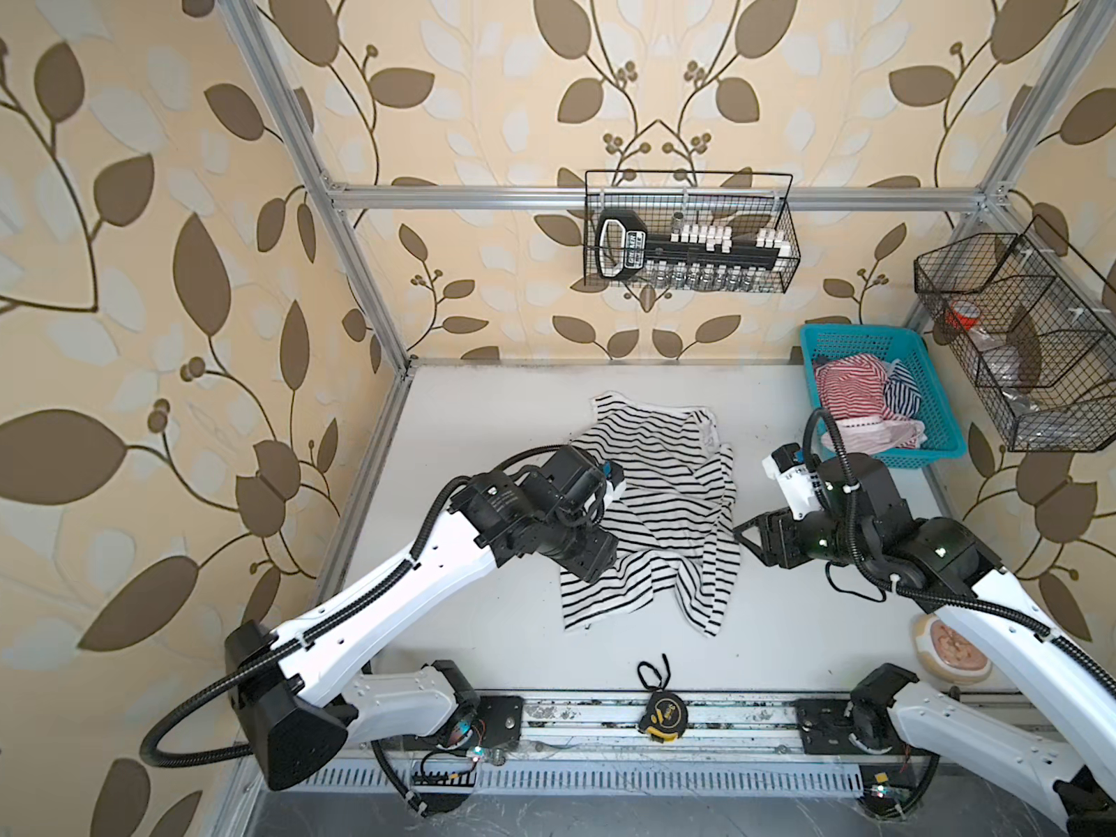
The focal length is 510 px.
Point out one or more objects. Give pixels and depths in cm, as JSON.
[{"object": "black white tool set", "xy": [690, 257], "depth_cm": 84.9}, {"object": "red white striped tank top", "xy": [851, 388], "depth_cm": 107.3}]
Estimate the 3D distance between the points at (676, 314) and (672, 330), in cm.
5.1
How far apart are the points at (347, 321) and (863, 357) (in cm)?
110.3
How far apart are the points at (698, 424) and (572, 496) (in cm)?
59.3
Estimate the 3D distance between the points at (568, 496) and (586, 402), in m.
0.597
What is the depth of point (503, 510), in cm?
49.1
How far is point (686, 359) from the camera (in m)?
1.273
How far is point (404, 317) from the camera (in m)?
1.175
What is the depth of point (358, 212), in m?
0.977
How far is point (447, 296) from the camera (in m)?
1.126
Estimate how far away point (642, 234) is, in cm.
83.0
